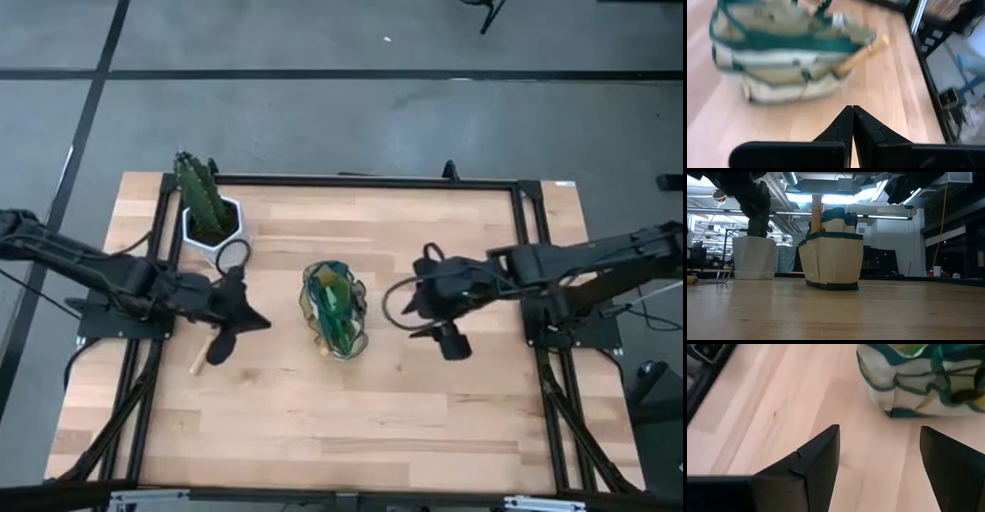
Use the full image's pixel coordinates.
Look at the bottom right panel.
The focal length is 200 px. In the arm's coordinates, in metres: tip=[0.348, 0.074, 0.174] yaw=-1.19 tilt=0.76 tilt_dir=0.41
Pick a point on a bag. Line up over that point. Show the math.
Bag: at (958, 357)
Spot straight below the gripper: (874, 466)
Offset right in the image ≈ 0.074 m
Offset up in the image ≈ 0.082 m
Image right, in the arm's axes = (cos(yaw), sin(yaw)) = (cos(-1.19), sin(-1.19)) = (0.372, -0.928)
Image up, in the arm's axes = (-sin(yaw), cos(yaw)) = (0.928, 0.372)
Move = offset right × image right + offset up × image up = 0.074 × (0.372, -0.928) + 0.082 × (0.928, 0.372) = (0.104, -0.038) m
New position = tip + move = (0.348, 0.074) + (0.104, -0.038) = (0.452, 0.036) m
Distance to move = √(0.104² + (-0.038)²) = 0.111 m
Lined up before the move (within 0.02 m)? 0.111 ≥ 0.02, so no
